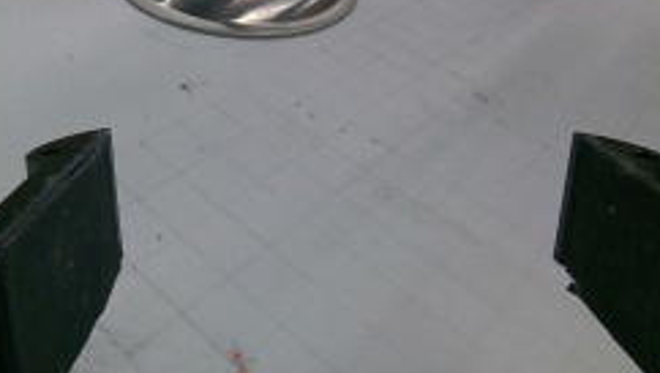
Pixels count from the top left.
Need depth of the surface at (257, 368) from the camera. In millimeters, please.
176 mm

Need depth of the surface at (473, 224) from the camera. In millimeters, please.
237 mm

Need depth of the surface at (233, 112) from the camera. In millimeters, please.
259 mm

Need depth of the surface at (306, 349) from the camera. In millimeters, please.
183 mm

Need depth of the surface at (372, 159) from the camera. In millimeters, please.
254 mm

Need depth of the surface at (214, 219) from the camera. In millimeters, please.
213 mm

